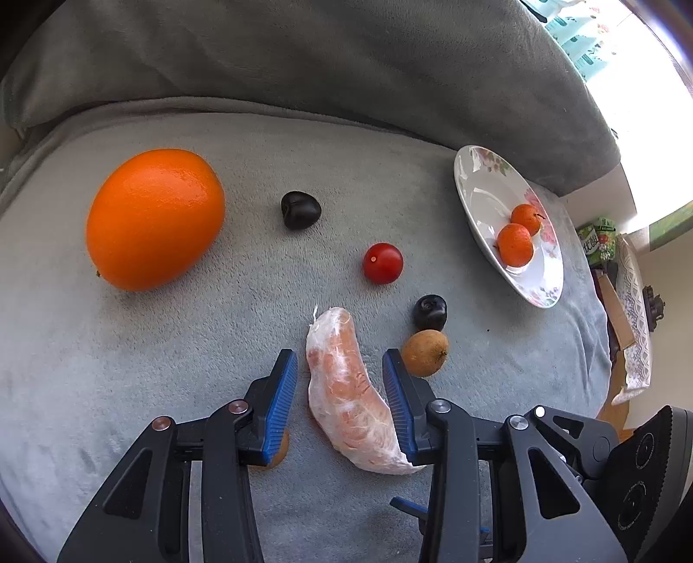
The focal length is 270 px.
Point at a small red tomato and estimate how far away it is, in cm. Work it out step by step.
Position in the image: (383, 263)
Edges: (383, 242), (383, 284)
Apparent size = 284 - 242 = 42 px
Physical size ≈ 2.5 cm
Distance = focal length · physical size / apparent size = 270 · 2.5 / 42 = 16.1 cm
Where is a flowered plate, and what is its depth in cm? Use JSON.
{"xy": [489, 186], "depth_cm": 24.3}
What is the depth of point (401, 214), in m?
0.194
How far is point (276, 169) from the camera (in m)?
0.167
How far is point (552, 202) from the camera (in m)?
0.347
